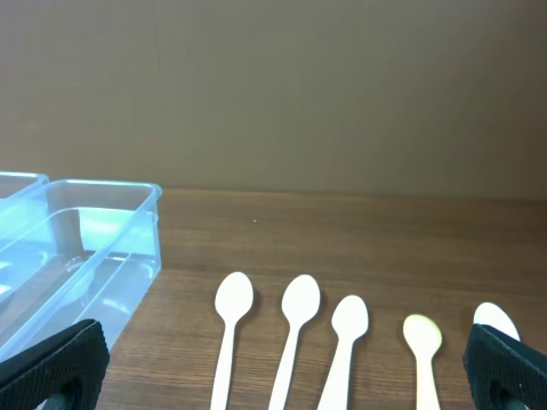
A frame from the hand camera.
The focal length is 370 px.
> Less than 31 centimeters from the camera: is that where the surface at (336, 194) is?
no
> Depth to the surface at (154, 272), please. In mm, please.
around 421 millimeters
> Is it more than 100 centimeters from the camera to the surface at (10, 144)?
no
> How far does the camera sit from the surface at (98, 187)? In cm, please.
around 40.9 centimeters
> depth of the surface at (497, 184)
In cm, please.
around 61.0 centimeters
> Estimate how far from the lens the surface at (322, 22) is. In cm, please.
around 51.7 centimeters
